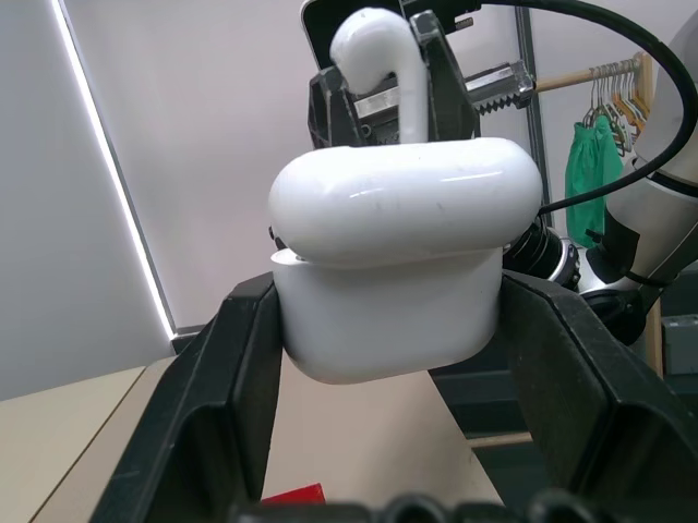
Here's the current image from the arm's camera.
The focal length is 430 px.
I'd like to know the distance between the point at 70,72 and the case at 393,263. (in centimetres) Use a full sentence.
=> distance from the point at 70,72 to the case at 393,263 is roughly 134.2 centimetres
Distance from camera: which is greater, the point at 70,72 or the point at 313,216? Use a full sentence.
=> Out of the point at 70,72 and the point at 313,216, the one further from the camera is the point at 70,72.
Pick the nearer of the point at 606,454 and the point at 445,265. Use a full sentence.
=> Between the point at 445,265 and the point at 606,454, the nearer to the camera turns out to be the point at 606,454.
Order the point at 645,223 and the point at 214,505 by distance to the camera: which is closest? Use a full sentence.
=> From the camera's viewpoint, the closer of the point at 645,223 and the point at 214,505 is the point at 214,505.
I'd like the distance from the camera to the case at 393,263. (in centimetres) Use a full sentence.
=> Seen from the camera, the case at 393,263 lies at a depth of 7.9 centimetres.
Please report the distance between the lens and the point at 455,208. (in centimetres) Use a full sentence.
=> Looking through the camera, the point at 455,208 is about 7.3 centimetres away.
